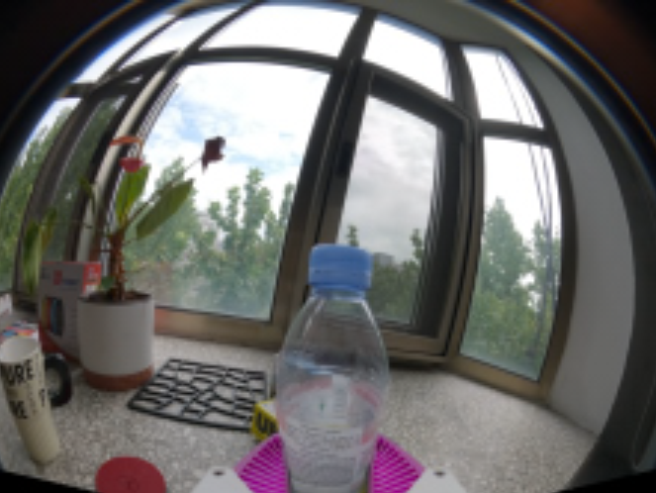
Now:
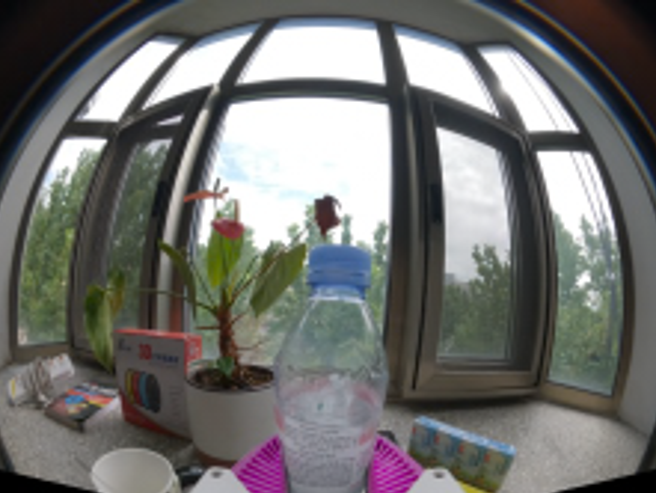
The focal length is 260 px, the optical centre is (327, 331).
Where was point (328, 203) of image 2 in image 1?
[216, 143]
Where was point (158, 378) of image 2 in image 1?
[64, 302]
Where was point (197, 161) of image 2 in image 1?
[140, 115]
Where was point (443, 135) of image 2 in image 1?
[376, 104]
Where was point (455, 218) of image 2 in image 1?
[368, 179]
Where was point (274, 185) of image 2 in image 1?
[198, 137]
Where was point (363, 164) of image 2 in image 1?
[286, 123]
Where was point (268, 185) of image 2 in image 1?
[193, 137]
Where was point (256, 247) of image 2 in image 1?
hidden
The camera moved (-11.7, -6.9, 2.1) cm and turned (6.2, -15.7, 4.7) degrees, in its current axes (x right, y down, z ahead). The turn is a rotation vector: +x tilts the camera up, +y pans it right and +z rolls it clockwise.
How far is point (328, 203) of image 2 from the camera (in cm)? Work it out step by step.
Match in image 1: (216, 143)
Lens distortion: too large to triangulate
Depth by eye ≈ 38.1 cm
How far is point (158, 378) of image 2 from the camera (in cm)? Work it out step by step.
Match in image 1: (64, 302)
Lens distortion: too large to triangulate
Depth by eye ≈ 41.6 cm
